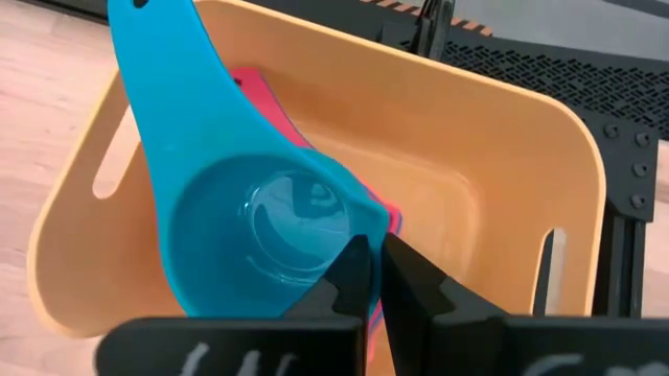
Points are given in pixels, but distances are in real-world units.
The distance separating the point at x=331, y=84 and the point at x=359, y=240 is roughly 0.093 meters.
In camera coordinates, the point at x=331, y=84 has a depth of 0.163 meters.
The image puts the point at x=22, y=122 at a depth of 0.206 meters.
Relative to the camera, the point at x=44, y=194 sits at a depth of 0.197 meters.
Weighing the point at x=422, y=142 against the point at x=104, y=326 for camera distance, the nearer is the point at x=104, y=326.
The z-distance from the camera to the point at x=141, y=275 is 0.163 meters.
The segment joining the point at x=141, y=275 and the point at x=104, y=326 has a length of 0.040 meters.
